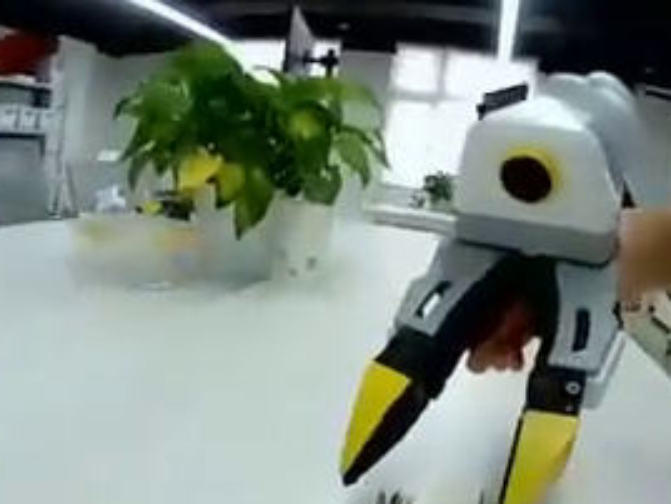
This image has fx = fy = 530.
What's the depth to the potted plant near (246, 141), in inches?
About 25.0 inches

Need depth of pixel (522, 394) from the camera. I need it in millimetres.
About 404 millimetres

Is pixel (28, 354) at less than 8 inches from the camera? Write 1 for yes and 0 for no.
0

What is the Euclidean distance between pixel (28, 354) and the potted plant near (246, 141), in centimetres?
About 37.3 centimetres

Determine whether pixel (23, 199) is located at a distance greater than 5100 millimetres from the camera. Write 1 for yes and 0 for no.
0

